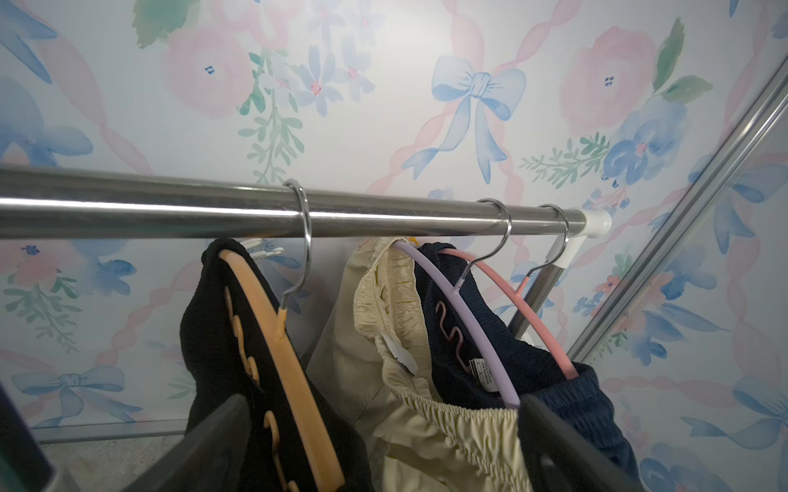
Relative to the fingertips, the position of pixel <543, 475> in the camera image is lower.
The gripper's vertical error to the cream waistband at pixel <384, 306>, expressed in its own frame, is 0.116 m down.
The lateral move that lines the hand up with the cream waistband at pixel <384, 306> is 0.005 m to the left.
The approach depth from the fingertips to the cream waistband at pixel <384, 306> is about 0.202 m.
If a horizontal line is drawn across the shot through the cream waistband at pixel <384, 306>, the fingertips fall below it.
